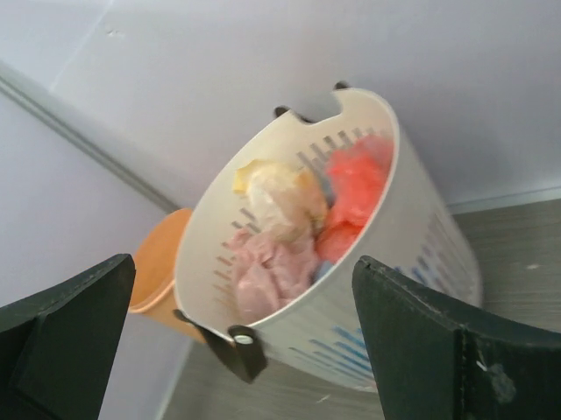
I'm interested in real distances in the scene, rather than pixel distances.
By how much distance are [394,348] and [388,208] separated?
0.781 feet

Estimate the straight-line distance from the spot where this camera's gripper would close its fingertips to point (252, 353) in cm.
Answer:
26.0

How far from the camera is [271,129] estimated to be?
0.583m

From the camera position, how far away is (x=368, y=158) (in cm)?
50.1

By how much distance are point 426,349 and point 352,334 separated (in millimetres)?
303

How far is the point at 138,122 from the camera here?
30.78 inches

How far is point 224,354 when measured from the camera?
15.97 inches

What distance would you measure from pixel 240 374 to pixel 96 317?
328 millimetres

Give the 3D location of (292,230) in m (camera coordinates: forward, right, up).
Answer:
(0.543, 0.016, -0.029)

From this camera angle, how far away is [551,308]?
480 mm

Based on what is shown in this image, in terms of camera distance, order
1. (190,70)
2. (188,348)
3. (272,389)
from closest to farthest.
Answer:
(190,70) < (272,389) < (188,348)

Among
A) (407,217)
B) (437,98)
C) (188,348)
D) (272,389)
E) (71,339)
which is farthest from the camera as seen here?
(188,348)

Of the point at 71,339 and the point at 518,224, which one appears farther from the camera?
the point at 518,224

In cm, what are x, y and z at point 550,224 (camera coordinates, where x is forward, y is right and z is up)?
(54.1, 36.3, -2.0)

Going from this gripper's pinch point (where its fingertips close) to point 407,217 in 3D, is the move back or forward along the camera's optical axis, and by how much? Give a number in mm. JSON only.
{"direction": "forward", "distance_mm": 211}

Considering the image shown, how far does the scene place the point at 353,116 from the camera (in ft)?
1.711

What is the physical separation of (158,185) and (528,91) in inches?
31.47

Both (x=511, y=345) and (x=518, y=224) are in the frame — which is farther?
(x=518, y=224)

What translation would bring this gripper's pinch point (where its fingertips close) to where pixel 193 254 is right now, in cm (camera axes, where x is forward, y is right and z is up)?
(40.6, -11.4, -4.6)

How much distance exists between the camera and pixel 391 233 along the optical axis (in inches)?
13.60

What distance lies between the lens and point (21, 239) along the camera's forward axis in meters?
0.772

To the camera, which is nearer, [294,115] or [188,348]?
[294,115]

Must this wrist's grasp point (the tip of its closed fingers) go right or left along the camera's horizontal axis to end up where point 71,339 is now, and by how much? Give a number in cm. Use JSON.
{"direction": "left", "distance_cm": 3.8}

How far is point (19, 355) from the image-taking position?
0.233ft

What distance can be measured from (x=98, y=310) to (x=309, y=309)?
10.04 inches

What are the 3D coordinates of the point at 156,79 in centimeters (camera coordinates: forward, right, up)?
(65.8, -22.1, 23.3)

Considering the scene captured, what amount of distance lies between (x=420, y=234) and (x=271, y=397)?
0.453 meters
